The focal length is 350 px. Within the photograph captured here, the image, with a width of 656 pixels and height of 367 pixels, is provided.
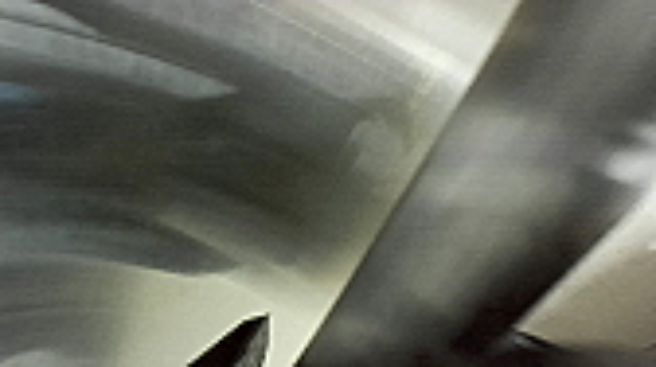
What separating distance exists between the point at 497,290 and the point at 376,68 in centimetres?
8.5

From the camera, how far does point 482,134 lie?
104 mm

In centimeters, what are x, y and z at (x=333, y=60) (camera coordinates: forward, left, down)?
(12.7, -0.2, -4.4)

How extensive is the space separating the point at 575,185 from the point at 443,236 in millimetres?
37

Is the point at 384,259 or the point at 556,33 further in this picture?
the point at 384,259

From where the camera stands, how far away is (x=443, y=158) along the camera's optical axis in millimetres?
112

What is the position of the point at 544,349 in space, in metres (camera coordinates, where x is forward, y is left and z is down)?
(0.103, -0.064, 0.049)

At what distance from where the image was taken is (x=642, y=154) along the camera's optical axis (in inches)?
3.40

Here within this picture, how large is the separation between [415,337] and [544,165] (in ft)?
0.221

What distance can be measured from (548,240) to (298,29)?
102mm

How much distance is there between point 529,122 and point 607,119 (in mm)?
16

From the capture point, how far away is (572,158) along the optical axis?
9.0cm

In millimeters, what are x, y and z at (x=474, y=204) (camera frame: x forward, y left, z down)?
(102, -43, 6)

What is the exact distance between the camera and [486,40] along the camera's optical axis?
4.47 inches

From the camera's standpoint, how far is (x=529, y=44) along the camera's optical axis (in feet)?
0.315

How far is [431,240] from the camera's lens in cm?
10.9

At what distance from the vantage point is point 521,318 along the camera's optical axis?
0.366 feet

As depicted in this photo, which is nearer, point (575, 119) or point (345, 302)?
point (575, 119)

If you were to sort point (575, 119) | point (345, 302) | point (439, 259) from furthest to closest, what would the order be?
1. point (345, 302)
2. point (439, 259)
3. point (575, 119)

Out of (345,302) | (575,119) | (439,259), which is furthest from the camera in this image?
(345,302)

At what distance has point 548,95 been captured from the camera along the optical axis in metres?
0.090

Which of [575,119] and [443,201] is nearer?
[575,119]

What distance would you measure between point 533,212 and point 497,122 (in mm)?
27
